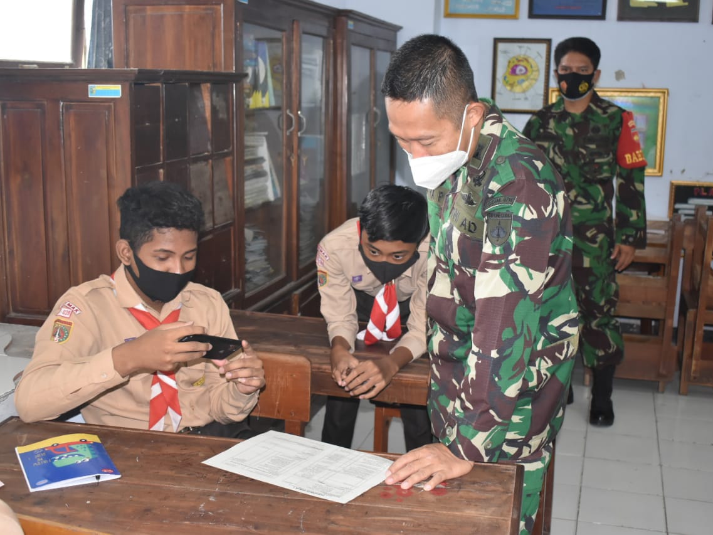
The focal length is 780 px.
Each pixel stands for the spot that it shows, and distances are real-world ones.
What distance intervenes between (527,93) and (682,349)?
193cm

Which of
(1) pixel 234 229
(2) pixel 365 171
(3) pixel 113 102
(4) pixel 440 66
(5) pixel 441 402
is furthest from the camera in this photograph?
(2) pixel 365 171

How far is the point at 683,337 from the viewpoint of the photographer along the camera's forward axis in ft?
14.7

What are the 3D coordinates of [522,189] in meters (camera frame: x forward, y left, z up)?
(1.48, -0.31, 0.15)

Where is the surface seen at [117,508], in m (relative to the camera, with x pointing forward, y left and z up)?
(1.46, 0.44, -0.45)

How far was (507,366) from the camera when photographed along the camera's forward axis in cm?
150

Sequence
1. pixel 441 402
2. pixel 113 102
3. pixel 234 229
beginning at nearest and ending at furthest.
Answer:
pixel 441 402, pixel 113 102, pixel 234 229

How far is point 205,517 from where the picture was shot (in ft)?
4.69

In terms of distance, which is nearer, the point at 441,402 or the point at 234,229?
the point at 441,402

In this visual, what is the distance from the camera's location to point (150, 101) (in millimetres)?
2644

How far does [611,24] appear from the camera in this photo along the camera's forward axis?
16.6 ft

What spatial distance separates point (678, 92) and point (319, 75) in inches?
93.4

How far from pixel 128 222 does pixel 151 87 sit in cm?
75

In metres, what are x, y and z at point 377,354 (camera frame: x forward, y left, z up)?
(2.41, -0.06, -0.27)

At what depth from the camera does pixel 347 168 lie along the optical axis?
4.58m

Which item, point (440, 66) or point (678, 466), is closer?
point (440, 66)

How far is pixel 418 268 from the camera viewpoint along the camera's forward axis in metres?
2.62

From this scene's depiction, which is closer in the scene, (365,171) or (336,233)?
(336,233)

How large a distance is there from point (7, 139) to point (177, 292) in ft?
3.45

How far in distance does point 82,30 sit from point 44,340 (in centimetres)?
205

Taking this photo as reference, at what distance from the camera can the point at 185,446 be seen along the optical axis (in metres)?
1.73

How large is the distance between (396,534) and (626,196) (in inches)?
108

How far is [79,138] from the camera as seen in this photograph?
8.50 feet
